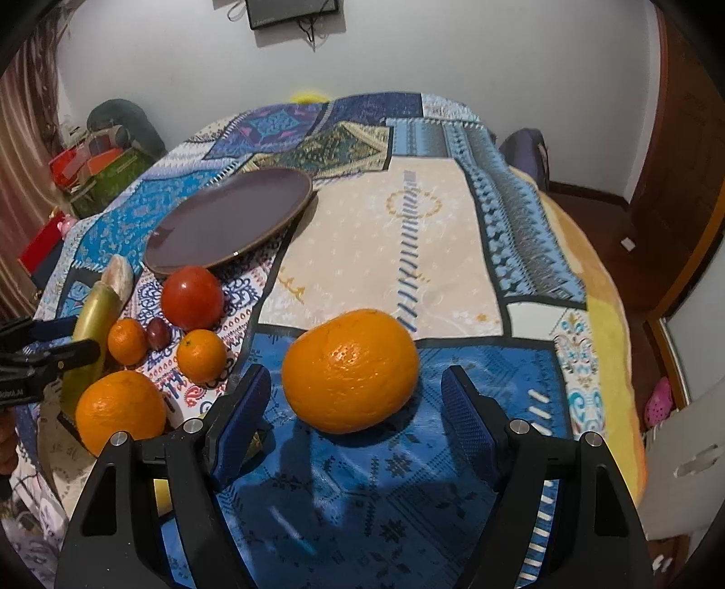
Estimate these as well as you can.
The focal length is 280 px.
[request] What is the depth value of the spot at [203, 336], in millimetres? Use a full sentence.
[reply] The range from the camera to the spot at [203, 336] is 152 mm.
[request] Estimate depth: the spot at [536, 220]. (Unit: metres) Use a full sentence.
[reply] From where the picture was taken, the spot at [536, 220] is about 0.233 m away.
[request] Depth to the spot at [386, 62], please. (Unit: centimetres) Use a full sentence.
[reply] In this image, the depth of the spot at [386, 62] is roughly 90.8 cm.
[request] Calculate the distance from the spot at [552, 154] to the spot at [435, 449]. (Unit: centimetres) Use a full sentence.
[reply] The segment joining the spot at [552, 154] and the spot at [435, 449] has a length of 171.4 cm.
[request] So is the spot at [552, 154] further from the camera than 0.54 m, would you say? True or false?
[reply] True.
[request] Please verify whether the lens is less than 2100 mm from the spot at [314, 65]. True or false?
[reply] True.
